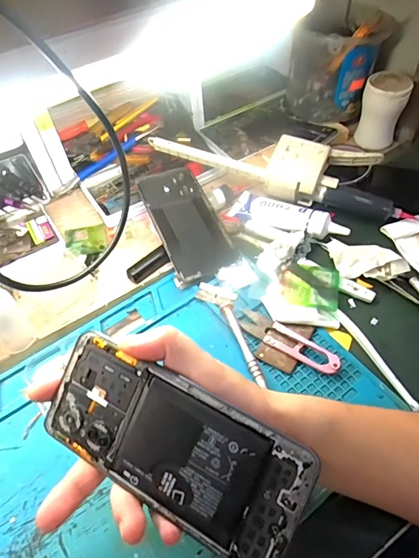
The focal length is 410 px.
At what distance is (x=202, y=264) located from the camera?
428 mm

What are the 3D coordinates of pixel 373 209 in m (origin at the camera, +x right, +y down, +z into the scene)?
(0.184, -0.078, 0.454)

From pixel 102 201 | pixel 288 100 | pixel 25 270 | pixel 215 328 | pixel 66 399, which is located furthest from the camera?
pixel 288 100

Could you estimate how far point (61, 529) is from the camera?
298 millimetres

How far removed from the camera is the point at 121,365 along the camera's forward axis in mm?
245

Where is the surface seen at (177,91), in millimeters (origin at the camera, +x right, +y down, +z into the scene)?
(-45, -260, 562)

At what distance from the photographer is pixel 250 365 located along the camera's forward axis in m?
0.362

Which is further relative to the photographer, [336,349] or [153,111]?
[153,111]

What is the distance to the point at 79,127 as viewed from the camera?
0.573 m

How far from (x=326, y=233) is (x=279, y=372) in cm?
16.7

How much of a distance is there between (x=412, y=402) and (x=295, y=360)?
0.099 metres

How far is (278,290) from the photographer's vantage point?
0.407 meters

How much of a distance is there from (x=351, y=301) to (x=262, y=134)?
0.944ft

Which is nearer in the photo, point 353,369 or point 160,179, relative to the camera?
point 353,369

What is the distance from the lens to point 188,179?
19.41 inches

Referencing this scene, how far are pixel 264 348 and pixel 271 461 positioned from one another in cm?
17.1

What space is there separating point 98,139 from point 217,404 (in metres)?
0.455

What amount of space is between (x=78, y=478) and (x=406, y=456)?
0.204 metres

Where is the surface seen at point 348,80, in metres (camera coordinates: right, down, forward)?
(0.181, -0.257, 0.526)

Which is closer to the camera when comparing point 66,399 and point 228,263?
point 66,399

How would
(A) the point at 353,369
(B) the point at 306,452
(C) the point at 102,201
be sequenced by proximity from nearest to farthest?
(B) the point at 306,452 → (A) the point at 353,369 → (C) the point at 102,201

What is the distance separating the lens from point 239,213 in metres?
0.477

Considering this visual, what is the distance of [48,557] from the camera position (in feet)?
0.946
